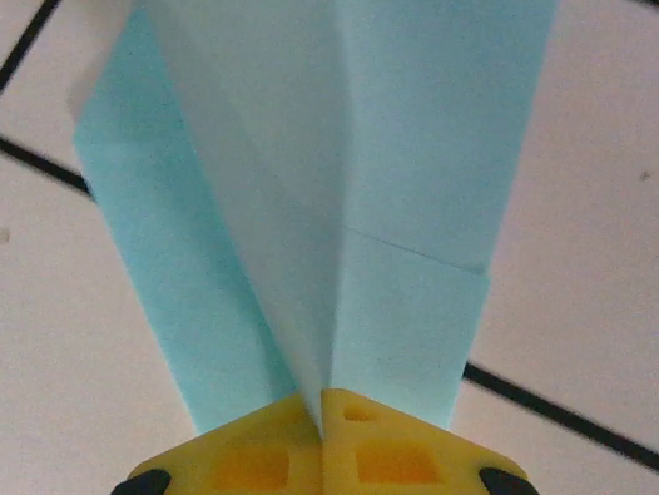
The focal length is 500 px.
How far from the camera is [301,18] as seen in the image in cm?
11.6

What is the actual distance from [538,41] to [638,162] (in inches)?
1.43

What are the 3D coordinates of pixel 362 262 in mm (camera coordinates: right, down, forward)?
(7, 3, 106)

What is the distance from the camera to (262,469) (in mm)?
71

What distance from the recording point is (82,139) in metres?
0.110

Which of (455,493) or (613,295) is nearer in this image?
(455,493)

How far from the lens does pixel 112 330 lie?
0.338 ft

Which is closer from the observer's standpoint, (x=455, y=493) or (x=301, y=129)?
(x=455, y=493)

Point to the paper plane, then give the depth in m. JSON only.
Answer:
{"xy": [335, 118], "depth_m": 0.112}

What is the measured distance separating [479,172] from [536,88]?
26 mm

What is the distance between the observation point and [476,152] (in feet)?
0.368

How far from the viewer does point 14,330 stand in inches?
4.03

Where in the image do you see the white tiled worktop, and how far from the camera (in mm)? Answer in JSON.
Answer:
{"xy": [610, 181], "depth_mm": 113}

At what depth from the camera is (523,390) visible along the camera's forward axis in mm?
105

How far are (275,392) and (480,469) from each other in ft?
0.162

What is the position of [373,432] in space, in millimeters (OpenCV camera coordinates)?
(7, 27, 74)

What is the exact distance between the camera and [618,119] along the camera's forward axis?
11.6 centimetres

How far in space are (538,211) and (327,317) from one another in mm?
53
